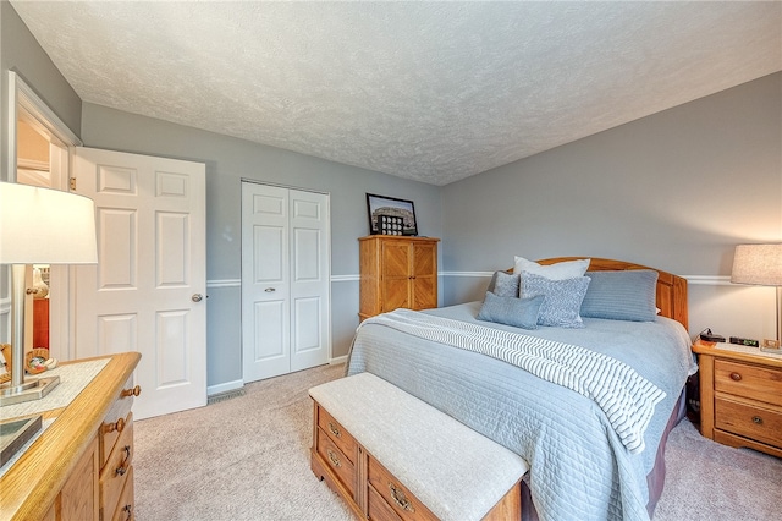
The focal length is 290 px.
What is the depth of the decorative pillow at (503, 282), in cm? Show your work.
Edges: (487, 289), (519, 289)
Real size ≈ 27.3 cm
Apparent size = 519 - 487 = 32 px
Distance = focal length * real size / apparent size = 290 * 27.3 / 32 = 247.4 cm
